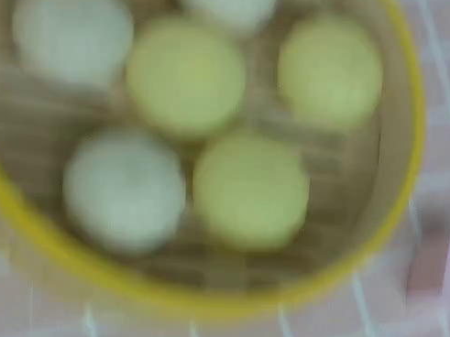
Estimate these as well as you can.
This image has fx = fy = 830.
What's the yellow bun at pixel (249, 186)'s width?
5.0 centimeters
Estimate the real-world distance between the yellow bun at pixel (249, 186) and the basket at pixel (13, 122).
10.1 centimeters
What's the depth to the basket at pixel (13, 122)?
34.2 centimeters
i need the depth for the yellow bun at pixel (249, 186)
34.0 centimeters
